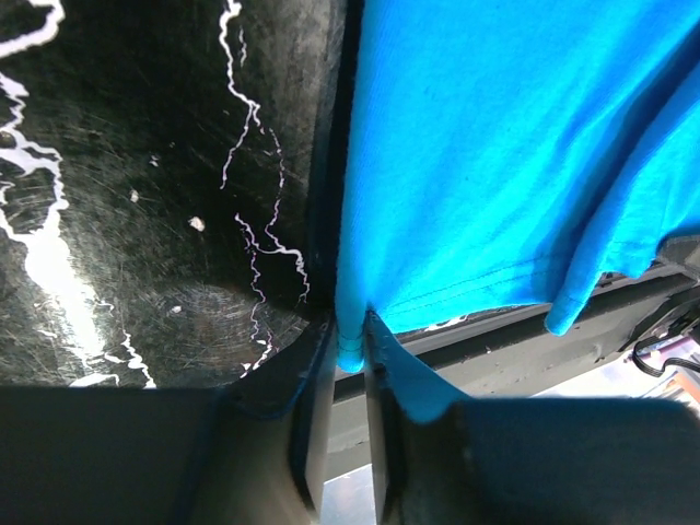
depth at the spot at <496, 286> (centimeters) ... 17.9
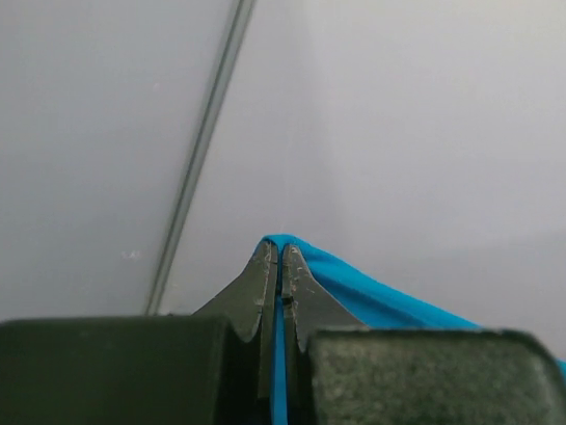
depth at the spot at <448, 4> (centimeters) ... 67.5
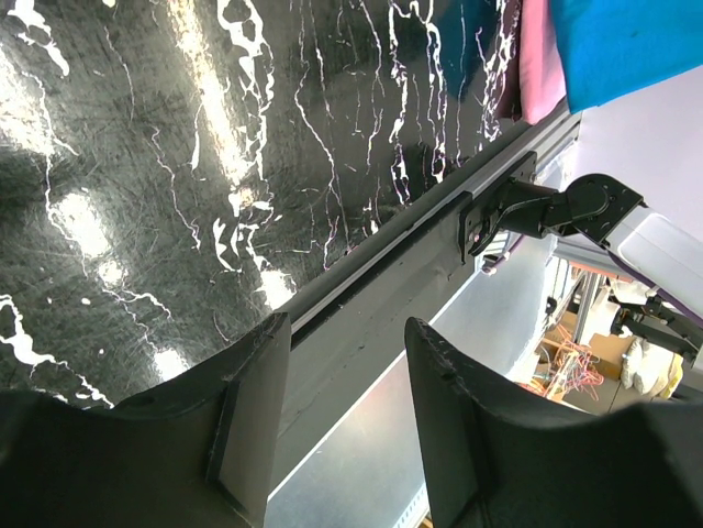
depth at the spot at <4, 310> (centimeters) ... 18.1
